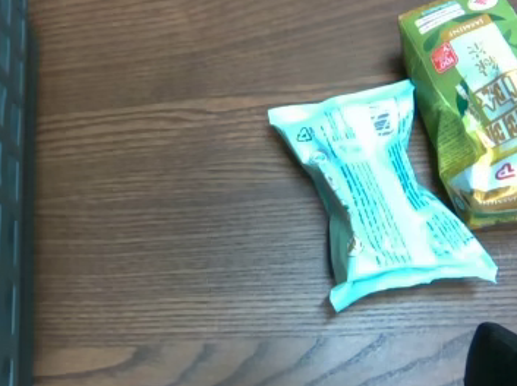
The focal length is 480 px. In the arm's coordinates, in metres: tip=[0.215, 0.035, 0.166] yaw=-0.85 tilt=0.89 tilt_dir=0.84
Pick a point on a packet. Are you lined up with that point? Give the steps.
Packet: at (403, 244)
Going straight down, the gripper lands at: (253, 378)
Gap right in the image ≈ 0.078 m
Gap up in the image ≈ 0.060 m
Image right, in the arm's axes = (cos(yaw), sin(yaw)) = (cos(-0.85), sin(-0.85)) = (0.660, -0.751)
Image up, in the arm's axes = (-sin(yaw), cos(yaw)) = (0.751, 0.660)
Move = gap right × image right + gap up × image up = 0.078 × (0.660, -0.751) + 0.060 × (0.751, 0.660) = (0.097, -0.019) m
Target = tip + move = (0.215, 0.035) + (0.097, -0.019) = (0.312, 0.016) m
Length of the move = √(0.097² + (-0.019)²) = 0.099 m
Lined up (within 0.02 m)? 0.099 ≥ 0.02, so no
